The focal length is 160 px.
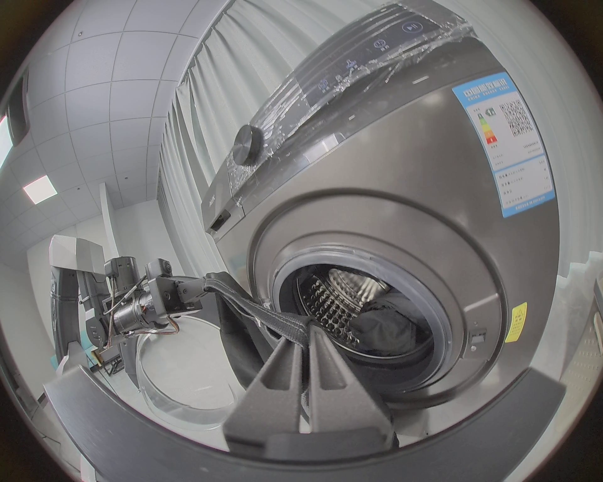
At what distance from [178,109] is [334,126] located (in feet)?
7.30

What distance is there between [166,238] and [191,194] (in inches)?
104.71

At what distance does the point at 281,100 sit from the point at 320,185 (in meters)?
0.12

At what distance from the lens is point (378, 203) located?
147mm

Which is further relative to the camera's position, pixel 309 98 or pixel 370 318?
pixel 370 318

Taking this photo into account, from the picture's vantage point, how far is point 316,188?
0.18 m

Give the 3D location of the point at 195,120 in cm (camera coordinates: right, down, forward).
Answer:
(-100.3, -112.2, 114.2)

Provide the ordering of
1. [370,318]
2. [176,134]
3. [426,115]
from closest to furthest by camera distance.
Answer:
[426,115] < [370,318] < [176,134]

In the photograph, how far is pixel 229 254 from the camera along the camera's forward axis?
0.38 metres

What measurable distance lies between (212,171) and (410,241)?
1.44 meters

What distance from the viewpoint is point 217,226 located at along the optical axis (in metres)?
0.36

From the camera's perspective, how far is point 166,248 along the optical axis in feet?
10.06

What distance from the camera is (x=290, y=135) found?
0.524ft

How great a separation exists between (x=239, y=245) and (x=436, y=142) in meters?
0.35

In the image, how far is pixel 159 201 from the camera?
10.349ft

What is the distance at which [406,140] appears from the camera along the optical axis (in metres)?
0.11

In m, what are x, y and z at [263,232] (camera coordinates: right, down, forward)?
(-0.065, -0.013, 0.274)

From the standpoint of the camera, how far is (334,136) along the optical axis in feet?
0.46

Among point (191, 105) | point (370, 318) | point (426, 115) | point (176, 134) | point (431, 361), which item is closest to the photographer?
point (426, 115)

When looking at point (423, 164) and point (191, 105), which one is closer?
point (423, 164)

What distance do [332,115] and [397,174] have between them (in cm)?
8.3

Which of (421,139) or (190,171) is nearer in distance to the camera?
(421,139)

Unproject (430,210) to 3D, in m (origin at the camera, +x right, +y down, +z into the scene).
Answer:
(0.111, -0.026, 0.117)
